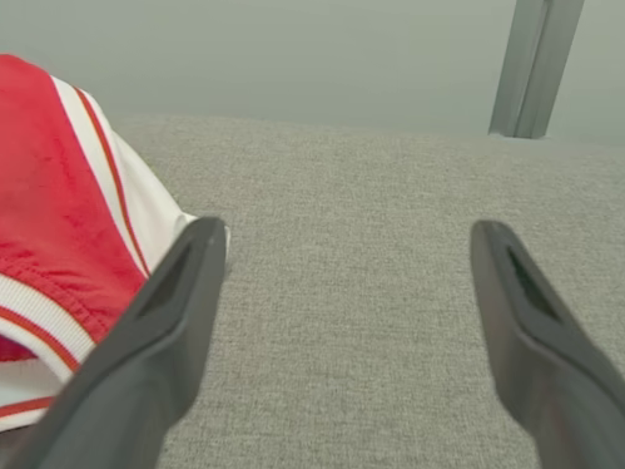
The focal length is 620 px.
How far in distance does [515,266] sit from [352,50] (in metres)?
0.674

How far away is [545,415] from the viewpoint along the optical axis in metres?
0.076

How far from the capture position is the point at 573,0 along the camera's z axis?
0.681m

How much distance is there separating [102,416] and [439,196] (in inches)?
12.47

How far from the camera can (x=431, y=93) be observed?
751 millimetres

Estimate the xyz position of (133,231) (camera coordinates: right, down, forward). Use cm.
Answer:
(-7.7, -0.1, 26.6)

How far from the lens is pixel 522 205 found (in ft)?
1.202

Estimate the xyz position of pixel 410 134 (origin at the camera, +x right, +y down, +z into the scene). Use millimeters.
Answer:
(74, -76, 459)

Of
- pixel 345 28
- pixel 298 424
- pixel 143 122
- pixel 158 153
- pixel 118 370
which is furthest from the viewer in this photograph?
pixel 345 28

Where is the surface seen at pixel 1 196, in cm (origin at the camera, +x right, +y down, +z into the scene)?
(-10.7, -1.3, 21.2)

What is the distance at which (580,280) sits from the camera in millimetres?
306

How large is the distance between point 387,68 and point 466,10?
0.368 ft

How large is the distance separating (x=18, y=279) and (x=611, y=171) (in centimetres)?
38.1

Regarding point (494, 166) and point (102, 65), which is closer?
point (494, 166)

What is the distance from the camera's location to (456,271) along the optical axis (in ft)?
1.007

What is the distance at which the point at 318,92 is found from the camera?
75.8cm

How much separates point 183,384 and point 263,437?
154mm

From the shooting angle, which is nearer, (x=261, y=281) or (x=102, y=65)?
(x=261, y=281)

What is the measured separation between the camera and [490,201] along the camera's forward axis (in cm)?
36.6

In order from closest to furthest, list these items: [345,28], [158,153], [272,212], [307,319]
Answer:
[307,319]
[272,212]
[158,153]
[345,28]

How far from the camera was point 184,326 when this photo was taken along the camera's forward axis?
0.084 meters

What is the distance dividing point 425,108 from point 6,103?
1.937 feet

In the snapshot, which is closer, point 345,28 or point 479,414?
point 479,414
